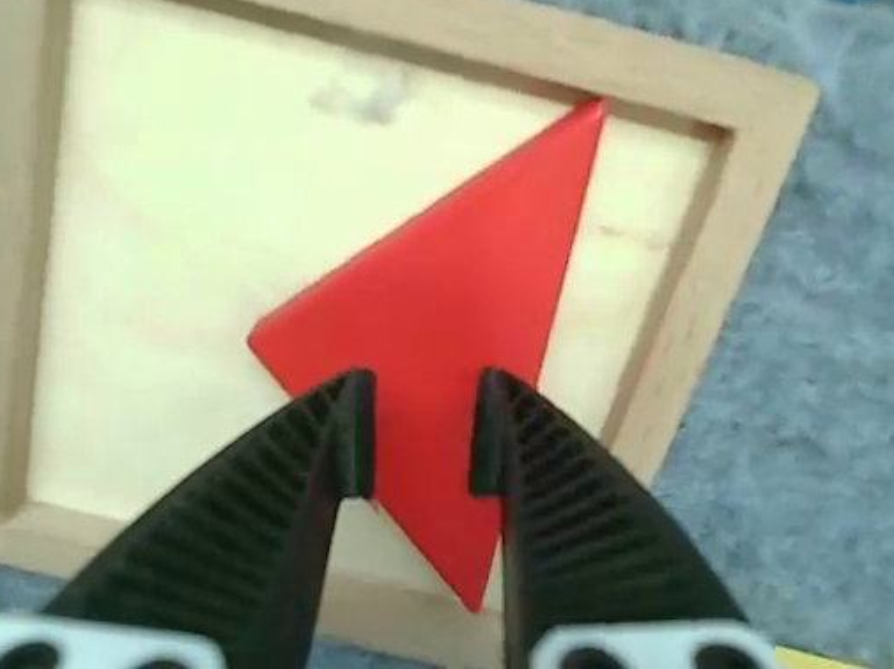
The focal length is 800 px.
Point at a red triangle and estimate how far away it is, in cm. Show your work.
Position in the image: (461, 299)
Edge pixels: (297, 293), (542, 357)
Span in the image = sqrt((542 - 297)^2 + (357 - 293)^2) = 253 px
Actual span ≈ 4.1 cm
Depth = focal length * actual span / span in the image = 800 * 4.1 / 253 = 13.0 cm
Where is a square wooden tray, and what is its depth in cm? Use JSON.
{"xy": [2, 174], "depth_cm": 12.4}
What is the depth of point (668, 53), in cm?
11.3
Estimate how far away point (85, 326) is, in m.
0.139
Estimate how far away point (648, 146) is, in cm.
12.4
